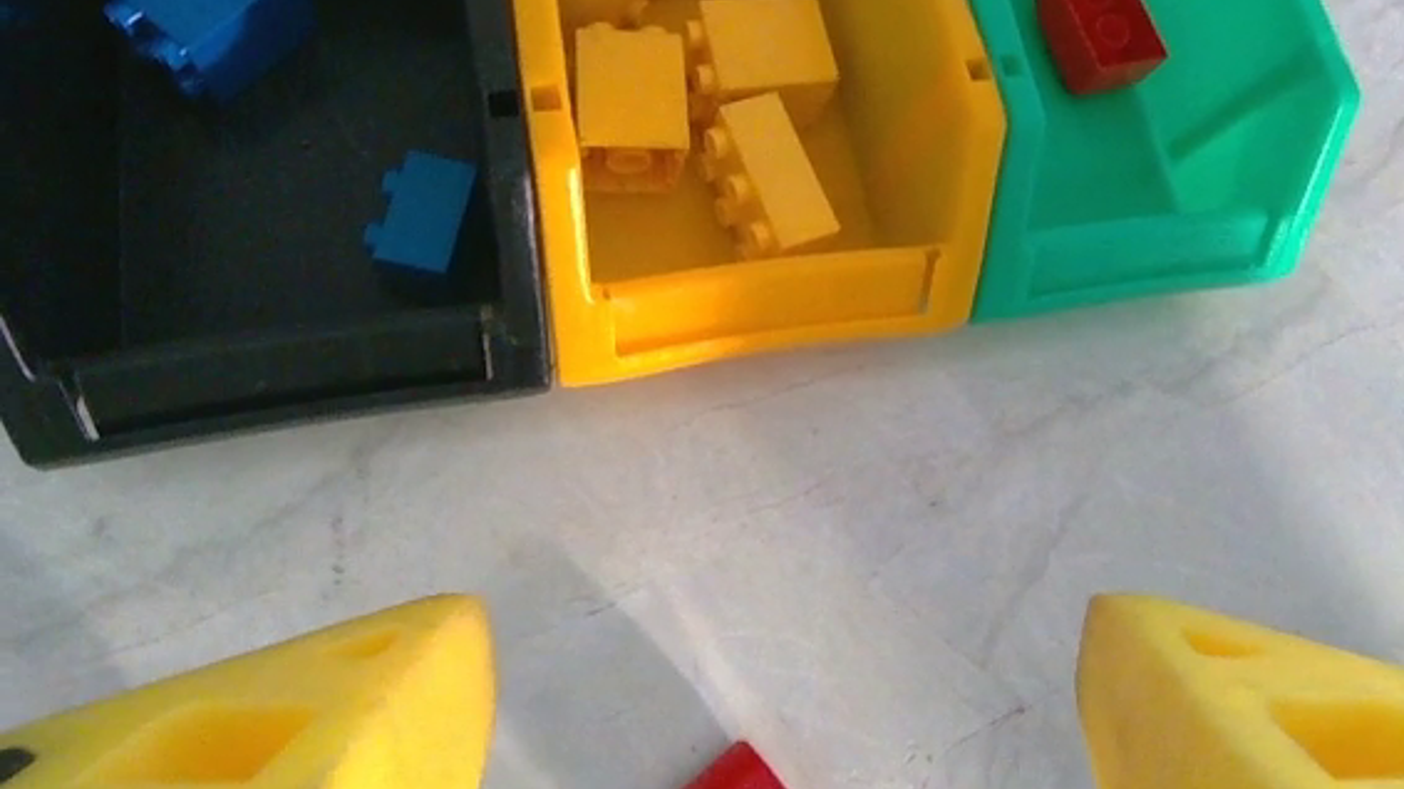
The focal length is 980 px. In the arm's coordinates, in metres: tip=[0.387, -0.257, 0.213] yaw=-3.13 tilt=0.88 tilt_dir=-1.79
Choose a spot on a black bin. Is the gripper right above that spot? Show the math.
Black bin: at (194, 289)
Spot straight below the gripper: (600, 674)
Offset right in the picture ≈ -0.118 m
Offset up in the picture ≈ 0.099 m
Picture right, in the arm's axes = (cos(yaw), sin(yaw)) = (cos(-3.13), sin(-3.13)) = (-1.000, -0.012)
Picture up, in the arm's axes = (-sin(yaw), cos(yaw)) = (0.012, -1.000)
Move = offset right × picture right + offset up × picture up = -0.118 × (-1.000, -0.012) + 0.099 × (0.012, -1.000) = (0.119, -0.098) m
Target = tip + move = (0.387, -0.257) + (0.119, -0.098) = (0.506, -0.355) m
Distance to move = √(0.119² + (-0.098)²) = 0.154 m
Lined up (within 0.02 m)? 0.154 ≥ 0.02, so no
